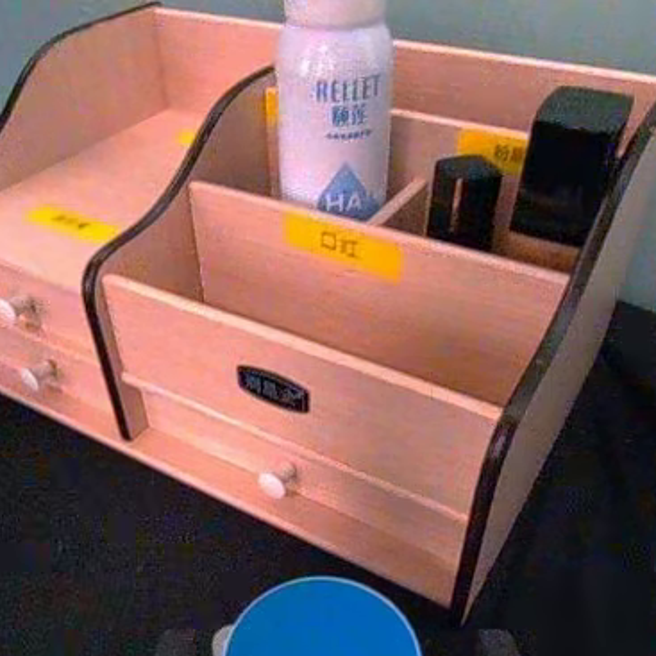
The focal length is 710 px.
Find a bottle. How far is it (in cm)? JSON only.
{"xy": [336, 49], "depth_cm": 24.0}
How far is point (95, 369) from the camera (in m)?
0.316
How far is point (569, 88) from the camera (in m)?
0.241
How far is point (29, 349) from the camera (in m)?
0.338
